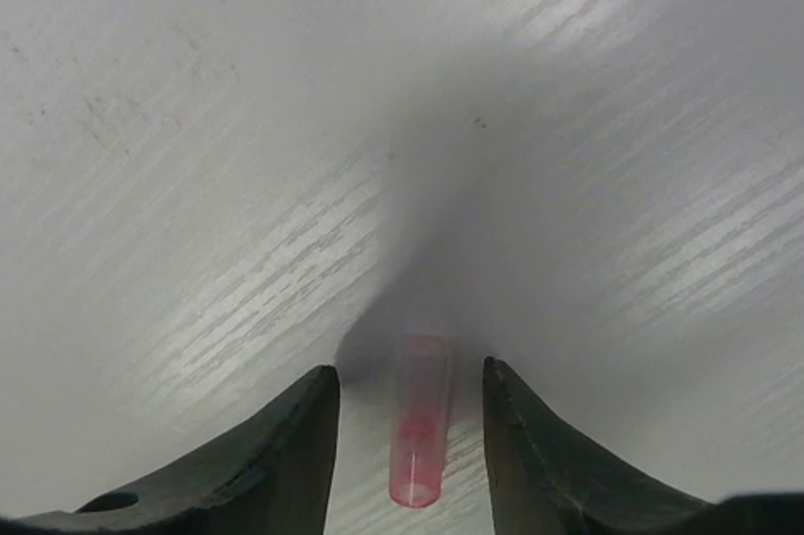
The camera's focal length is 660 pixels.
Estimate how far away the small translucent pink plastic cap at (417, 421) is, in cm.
15.8
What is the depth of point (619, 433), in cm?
15.3
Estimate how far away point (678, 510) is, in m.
0.07
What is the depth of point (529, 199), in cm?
14.0
